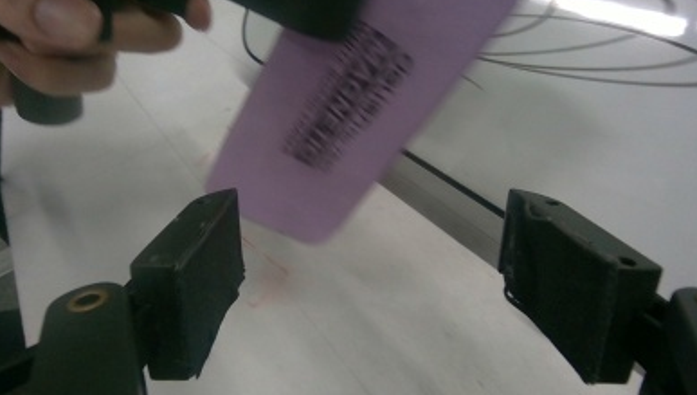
Say which is nearer to the lens: the spot at column 272, row 242 or the spot at column 177, row 320. Answer in JSON.
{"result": "spot at column 177, row 320"}
between the spot at column 208, row 119 and the spot at column 665, row 82 which is further from camera
Answer in JSON.
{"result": "spot at column 208, row 119"}
camera-to-spot at column 184, row 116 minus camera-to-spot at column 456, row 179? Measure in cm. Answer in JSON.
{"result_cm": 11.1}
